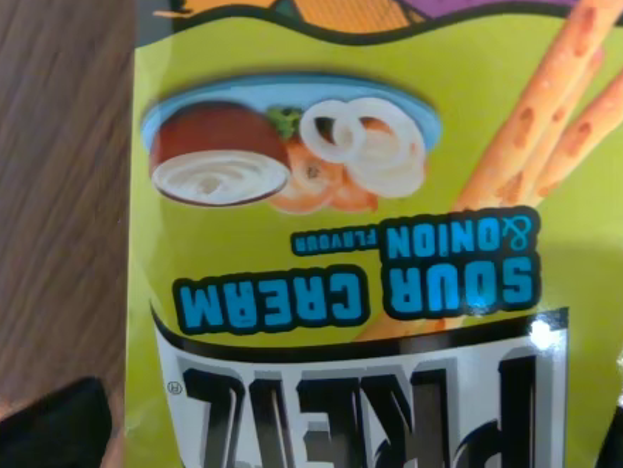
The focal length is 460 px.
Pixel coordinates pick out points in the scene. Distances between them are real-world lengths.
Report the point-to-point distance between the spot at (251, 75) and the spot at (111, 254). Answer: About 61 millimetres
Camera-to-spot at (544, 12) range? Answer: About 56 millimetres
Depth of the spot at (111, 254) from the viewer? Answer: About 103 millimetres
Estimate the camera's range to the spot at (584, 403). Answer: About 66 millimetres
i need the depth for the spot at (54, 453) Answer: About 78 millimetres
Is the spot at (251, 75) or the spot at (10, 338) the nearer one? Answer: The spot at (251, 75)
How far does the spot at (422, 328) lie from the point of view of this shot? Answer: About 66 millimetres
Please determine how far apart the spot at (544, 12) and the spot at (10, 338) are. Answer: About 129 millimetres
